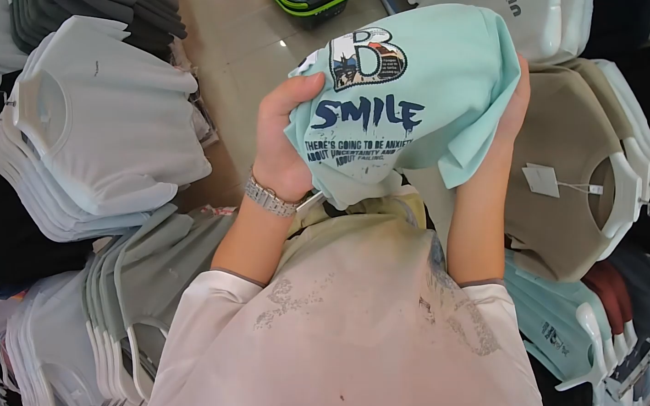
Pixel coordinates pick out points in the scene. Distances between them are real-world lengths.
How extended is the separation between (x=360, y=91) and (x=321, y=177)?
7.3cm

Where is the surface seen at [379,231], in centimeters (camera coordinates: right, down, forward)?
(7.0, 3.7, 35.9)

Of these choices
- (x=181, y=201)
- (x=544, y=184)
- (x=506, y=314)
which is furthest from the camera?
(x=181, y=201)

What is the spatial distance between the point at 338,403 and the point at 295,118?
210 mm

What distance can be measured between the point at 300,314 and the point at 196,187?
193.8 cm

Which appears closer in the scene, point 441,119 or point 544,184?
point 441,119

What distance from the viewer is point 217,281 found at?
1.070ft

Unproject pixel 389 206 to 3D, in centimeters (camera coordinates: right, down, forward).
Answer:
(10.2, 0.5, 43.5)

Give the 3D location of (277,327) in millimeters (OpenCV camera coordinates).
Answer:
(-43, 111, 231)

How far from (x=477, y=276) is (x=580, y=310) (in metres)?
0.467

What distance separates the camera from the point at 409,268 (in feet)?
1.050

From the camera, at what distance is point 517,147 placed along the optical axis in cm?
56.3

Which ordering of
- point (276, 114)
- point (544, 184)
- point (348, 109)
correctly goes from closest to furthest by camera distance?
1. point (348, 109)
2. point (276, 114)
3. point (544, 184)

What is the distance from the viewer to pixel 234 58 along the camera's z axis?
4.225 ft

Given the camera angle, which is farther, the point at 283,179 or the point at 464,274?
the point at 464,274

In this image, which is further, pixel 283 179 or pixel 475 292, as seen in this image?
pixel 475 292

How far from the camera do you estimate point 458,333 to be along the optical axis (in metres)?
0.247

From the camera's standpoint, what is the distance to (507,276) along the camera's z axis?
91.9cm

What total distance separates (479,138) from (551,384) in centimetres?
110.9

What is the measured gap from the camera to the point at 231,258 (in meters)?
0.321

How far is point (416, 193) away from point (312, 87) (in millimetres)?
424

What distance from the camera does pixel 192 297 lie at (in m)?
0.315

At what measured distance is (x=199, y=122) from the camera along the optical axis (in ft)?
3.810
